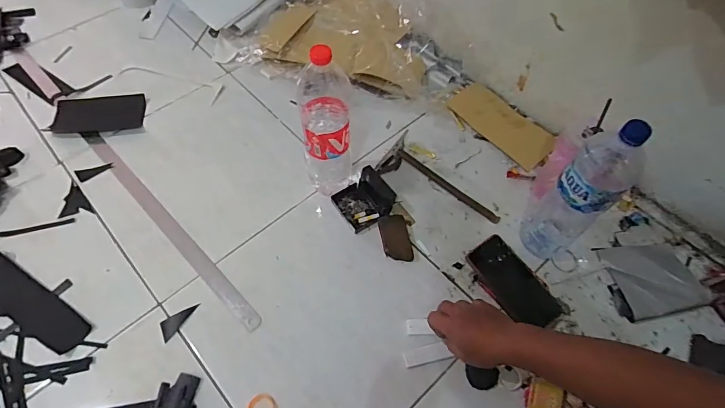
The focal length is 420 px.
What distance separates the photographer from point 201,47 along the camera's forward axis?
3.468 feet

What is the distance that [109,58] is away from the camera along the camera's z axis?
3.364 feet

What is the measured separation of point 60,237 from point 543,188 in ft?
3.009

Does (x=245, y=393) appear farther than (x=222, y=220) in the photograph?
No

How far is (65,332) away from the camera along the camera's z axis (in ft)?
2.252

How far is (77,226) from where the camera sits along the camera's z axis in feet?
2.594

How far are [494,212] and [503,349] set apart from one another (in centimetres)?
36.3

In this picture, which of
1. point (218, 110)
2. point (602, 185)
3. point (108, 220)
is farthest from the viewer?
point (218, 110)

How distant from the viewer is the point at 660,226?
2.765 feet

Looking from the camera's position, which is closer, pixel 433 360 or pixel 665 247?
pixel 433 360

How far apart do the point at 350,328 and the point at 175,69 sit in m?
0.747

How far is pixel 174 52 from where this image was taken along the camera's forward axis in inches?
41.14

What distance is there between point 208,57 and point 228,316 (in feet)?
2.170

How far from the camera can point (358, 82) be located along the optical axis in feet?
3.118

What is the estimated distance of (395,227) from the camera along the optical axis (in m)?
0.799

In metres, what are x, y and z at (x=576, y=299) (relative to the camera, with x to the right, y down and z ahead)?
(0.376, 0.169, 0.740)

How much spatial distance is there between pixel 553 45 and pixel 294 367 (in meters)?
0.749

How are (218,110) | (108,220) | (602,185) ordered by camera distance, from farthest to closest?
(218,110) > (108,220) > (602,185)

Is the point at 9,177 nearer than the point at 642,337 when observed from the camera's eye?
No

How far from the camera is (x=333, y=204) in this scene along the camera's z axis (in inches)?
32.28

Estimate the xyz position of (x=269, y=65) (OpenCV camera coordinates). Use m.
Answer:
(-0.224, -0.334, 1.012)

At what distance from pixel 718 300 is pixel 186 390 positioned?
0.908 m

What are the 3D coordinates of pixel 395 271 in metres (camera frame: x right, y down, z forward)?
(0.059, 0.122, 0.756)
